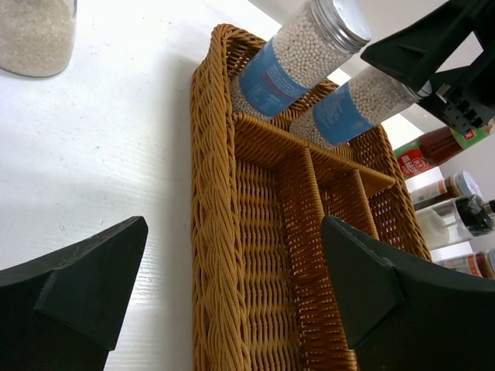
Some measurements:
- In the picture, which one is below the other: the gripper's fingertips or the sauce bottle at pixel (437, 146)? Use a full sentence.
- The gripper's fingertips appear below the sauce bottle at pixel (437, 146) in the picture.
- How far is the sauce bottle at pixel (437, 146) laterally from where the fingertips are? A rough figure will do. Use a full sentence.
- The lateral offset of the sauce bottle at pixel (437, 146) from the gripper fingertips is 0.29 metres to the right.
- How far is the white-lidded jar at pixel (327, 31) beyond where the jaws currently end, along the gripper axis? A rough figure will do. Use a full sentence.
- Projected onto the approach axis, the distance from the fingertips to the white-lidded jar at pixel (327, 31) comes to 0.16 metres.
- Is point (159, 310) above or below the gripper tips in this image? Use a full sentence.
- In the image, point (159, 310) is below the gripper tips.
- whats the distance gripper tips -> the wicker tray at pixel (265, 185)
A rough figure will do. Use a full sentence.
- Distance from the claw tips to the wicker tray is estimated at 0.17 metres.
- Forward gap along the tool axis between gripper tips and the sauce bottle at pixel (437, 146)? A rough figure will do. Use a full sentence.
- The fingertips would come level with the sauce bottle at pixel (437, 146) after a forward move of 0.24 metres.
